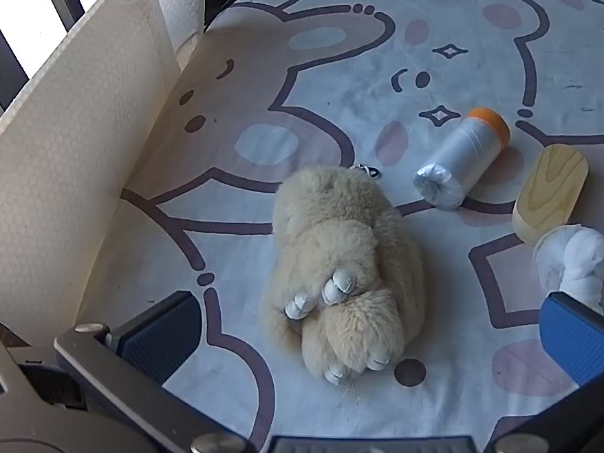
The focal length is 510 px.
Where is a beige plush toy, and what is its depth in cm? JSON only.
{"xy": [342, 300], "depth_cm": 31.2}
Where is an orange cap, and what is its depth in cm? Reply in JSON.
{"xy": [483, 113], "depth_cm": 42.1}
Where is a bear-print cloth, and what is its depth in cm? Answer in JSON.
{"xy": [365, 70], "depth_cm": 53.2}
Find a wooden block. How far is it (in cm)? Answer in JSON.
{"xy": [549, 195], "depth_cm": 38.4}
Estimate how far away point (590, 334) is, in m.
0.11
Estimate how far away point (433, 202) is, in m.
0.41
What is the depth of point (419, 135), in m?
0.47
